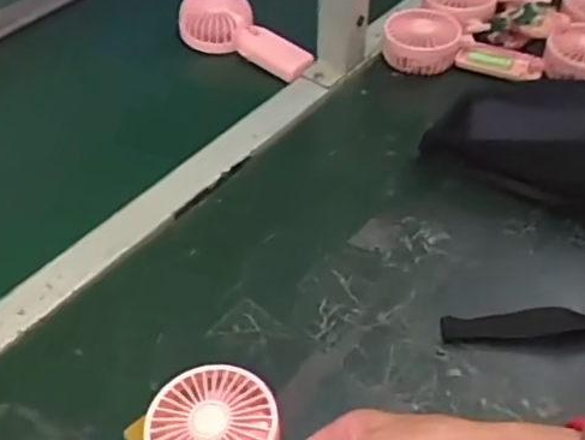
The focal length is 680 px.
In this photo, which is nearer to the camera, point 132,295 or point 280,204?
point 132,295

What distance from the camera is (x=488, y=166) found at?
0.640 meters

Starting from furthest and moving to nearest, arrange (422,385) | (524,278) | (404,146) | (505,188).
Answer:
(404,146) → (505,188) → (524,278) → (422,385)

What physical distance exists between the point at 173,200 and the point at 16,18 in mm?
405

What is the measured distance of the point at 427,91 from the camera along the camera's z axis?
0.762m

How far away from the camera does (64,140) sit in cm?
83.8

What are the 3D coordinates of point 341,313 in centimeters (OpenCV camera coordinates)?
(4.0, 7.6, 55.9)

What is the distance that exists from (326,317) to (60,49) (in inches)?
21.10

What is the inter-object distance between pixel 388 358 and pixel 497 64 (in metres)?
0.404

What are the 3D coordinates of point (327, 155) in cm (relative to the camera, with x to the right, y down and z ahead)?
(3.5, -6.5, 69.2)

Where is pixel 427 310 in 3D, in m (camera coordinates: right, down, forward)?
(0.110, 0.074, 0.556)

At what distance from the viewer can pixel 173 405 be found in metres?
0.462

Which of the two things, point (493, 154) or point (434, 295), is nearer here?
point (434, 295)

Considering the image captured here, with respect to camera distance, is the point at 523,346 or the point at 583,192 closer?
the point at 523,346

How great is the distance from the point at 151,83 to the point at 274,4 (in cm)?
61.3

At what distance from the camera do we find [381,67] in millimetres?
780

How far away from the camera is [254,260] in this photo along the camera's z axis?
1.966ft

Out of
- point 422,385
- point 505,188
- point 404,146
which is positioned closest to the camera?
point 422,385

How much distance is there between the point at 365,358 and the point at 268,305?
91 millimetres

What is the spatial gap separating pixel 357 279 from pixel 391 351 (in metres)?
0.076

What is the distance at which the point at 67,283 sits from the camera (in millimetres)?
576

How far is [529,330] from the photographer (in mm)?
534

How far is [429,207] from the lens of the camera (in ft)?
2.096
